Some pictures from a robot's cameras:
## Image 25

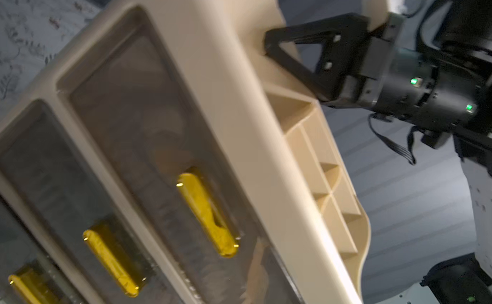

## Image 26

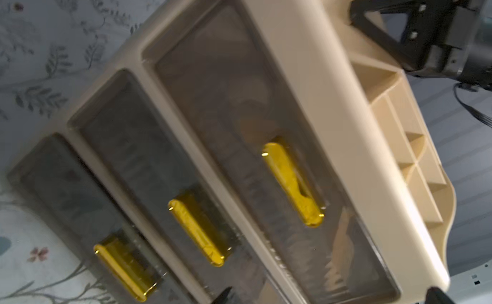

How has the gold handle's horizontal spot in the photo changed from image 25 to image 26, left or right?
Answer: right
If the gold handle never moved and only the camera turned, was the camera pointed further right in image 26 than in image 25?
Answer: no
